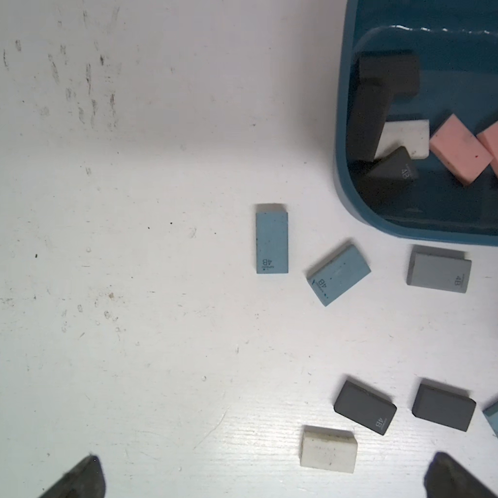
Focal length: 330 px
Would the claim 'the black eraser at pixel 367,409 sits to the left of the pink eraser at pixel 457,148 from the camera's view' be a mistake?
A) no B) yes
A) no

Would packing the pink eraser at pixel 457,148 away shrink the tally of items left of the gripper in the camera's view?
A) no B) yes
A) no

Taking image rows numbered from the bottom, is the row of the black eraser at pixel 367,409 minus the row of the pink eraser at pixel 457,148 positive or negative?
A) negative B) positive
A) negative

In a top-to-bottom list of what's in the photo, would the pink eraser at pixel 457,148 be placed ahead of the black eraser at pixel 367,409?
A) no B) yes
B) yes

